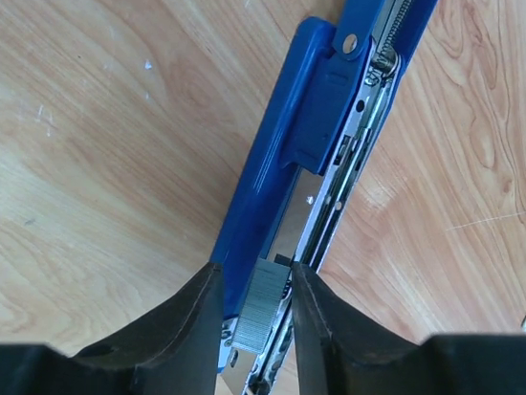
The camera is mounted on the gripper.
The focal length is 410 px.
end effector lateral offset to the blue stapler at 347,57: Right 0.034 meters
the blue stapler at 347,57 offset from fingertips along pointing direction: 0.039 meters
